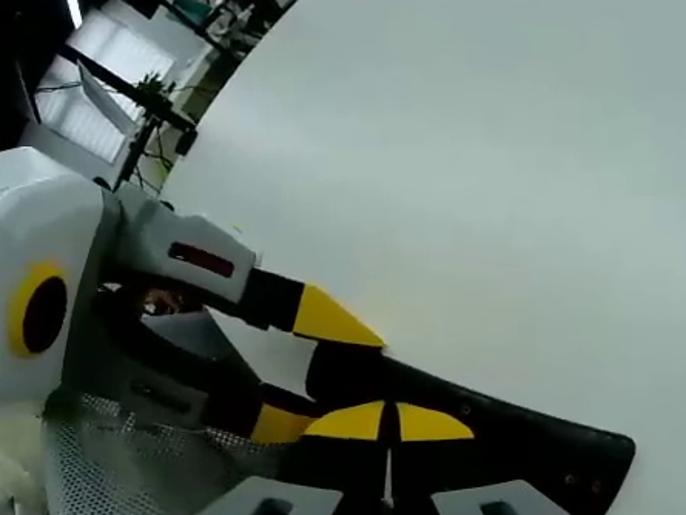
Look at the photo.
Give me the range from the camera to the surface at <608, 116>. Answer in mm. Number only. 112
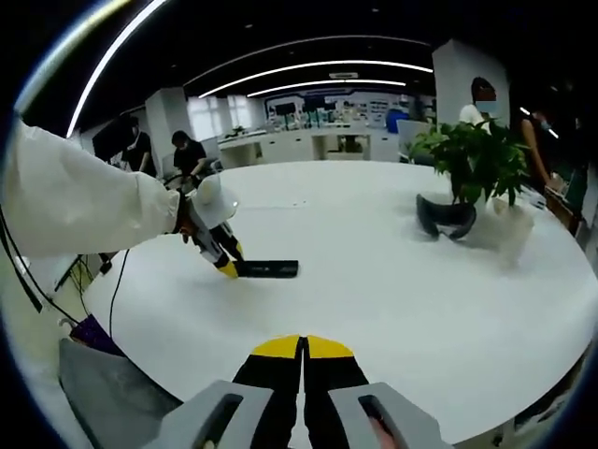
Give me the range from the camera to the remote at <266, 269>. Answer in mm. Number only. 382
